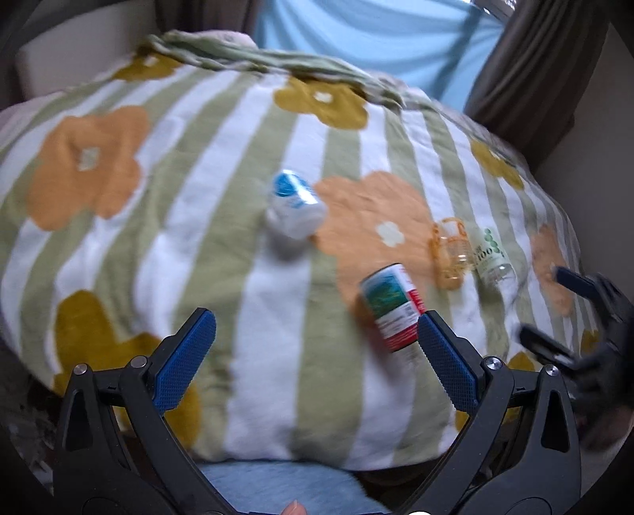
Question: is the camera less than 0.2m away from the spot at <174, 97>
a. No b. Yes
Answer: a

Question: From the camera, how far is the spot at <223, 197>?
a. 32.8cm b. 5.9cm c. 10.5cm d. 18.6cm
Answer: a

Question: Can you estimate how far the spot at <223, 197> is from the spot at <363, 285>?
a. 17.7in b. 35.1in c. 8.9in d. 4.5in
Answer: c

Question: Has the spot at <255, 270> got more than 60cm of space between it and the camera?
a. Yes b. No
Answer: b

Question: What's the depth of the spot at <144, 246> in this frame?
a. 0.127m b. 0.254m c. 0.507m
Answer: b

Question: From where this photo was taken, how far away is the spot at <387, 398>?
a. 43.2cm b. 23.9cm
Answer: b

